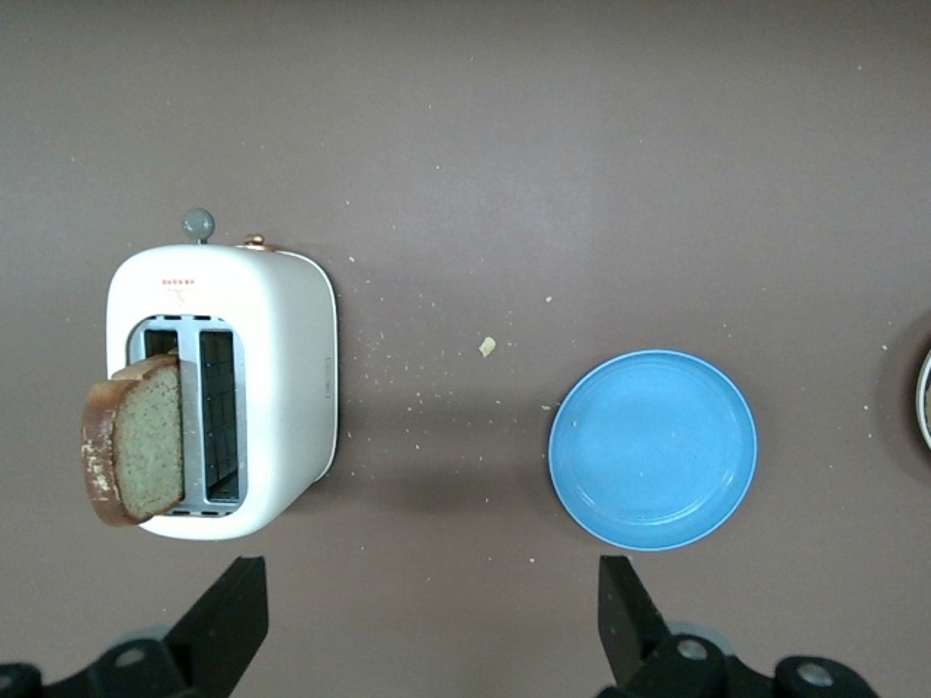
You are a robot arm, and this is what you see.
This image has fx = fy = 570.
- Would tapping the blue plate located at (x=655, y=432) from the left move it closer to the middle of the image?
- No
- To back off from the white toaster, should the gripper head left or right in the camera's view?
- Right
